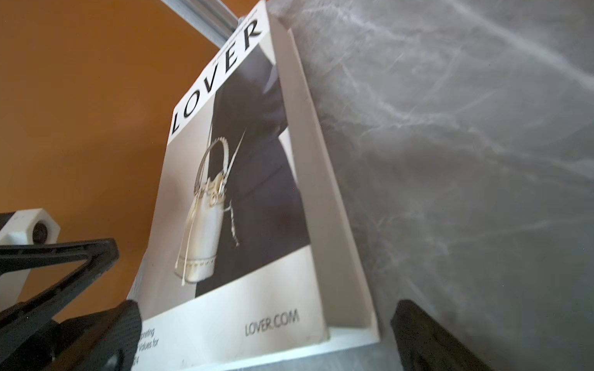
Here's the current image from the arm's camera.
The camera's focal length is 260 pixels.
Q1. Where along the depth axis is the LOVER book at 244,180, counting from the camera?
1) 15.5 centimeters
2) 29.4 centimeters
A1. 1

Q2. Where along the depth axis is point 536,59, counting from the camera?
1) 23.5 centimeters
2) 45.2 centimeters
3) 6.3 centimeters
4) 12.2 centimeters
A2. 4

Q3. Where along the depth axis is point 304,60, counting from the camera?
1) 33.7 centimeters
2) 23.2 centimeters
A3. 2

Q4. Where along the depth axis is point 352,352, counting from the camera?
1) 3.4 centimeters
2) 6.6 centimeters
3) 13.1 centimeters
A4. 3

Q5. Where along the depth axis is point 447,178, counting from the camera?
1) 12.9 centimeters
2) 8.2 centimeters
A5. 1

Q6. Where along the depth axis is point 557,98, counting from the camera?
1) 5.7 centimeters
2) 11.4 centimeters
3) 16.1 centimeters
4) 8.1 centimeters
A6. 2

